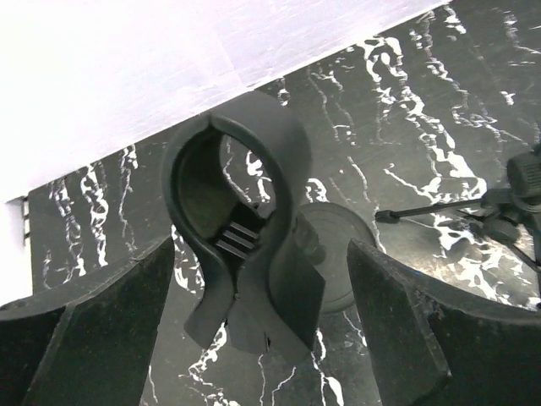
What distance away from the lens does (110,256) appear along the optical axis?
408 millimetres

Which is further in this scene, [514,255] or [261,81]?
[261,81]

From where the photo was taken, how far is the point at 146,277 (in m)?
0.118

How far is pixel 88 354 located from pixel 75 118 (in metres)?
0.375

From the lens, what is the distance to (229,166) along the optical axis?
391 millimetres

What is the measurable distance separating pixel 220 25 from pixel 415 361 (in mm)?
331

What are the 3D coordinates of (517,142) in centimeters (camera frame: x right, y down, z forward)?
(23.8, -5.9, 30.7)

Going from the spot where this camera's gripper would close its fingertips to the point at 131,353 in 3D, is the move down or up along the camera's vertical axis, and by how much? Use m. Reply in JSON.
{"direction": "down", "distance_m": 0.029}

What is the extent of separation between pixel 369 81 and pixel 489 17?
0.446ft

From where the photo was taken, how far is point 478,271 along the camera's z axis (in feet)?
0.953

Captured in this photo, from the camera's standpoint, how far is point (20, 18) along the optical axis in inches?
10.48

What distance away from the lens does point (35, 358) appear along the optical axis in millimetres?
61

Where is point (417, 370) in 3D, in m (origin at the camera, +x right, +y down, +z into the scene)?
(0.039, 0.042, 0.085)

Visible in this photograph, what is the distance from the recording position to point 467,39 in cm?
34.5

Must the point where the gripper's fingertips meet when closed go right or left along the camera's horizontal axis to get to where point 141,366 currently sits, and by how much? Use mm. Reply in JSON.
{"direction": "left", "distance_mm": 41}

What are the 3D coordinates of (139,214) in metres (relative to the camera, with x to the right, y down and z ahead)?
(-0.155, 0.011, 0.411)

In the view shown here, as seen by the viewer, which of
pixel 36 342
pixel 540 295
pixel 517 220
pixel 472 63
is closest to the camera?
pixel 36 342

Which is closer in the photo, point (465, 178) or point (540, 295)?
point (540, 295)

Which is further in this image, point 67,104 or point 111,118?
point 111,118

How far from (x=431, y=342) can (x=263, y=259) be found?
53mm

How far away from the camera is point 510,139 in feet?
1.014

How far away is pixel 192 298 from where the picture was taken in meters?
0.363

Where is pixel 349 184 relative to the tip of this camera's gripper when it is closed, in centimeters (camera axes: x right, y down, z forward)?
(9.0, -4.0, 19.4)

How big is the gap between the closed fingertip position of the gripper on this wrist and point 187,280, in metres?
0.245

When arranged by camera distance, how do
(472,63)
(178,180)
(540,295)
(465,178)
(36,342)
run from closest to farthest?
(36,342) < (178,180) < (540,295) < (465,178) < (472,63)

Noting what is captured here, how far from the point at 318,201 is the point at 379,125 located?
0.104 metres

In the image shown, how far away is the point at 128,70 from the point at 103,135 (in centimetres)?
11.3
